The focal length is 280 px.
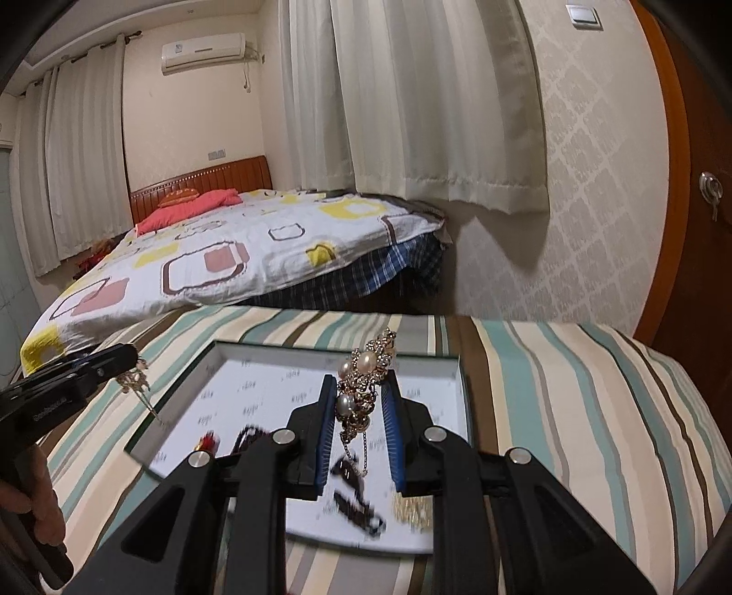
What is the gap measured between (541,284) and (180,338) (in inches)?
35.88

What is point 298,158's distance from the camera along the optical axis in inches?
58.21

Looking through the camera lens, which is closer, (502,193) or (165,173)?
(502,193)

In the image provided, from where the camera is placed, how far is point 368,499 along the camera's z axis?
0.198m

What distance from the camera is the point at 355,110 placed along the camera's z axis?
0.935m

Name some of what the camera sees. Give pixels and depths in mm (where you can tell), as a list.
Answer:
- air conditioner [204, 51]
- bed [239, 257]: 740 mm
- wooden headboard [202, 179]: 2101 mm

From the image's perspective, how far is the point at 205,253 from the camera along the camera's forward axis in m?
0.742

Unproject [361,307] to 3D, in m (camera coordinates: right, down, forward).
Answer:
(0.015, -0.022, 0.952)

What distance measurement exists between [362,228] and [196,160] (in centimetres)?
228.3

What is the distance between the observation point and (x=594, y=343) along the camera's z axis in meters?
0.330

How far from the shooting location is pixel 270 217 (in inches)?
40.50

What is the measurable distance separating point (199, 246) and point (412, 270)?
30.65 inches

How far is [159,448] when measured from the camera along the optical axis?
9.29 inches

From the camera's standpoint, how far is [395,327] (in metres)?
0.432

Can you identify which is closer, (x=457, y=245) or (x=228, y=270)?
(x=228, y=270)

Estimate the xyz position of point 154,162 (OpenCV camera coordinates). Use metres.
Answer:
(-1.866, -1.397, 1.789)

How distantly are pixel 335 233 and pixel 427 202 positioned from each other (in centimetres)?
39.6
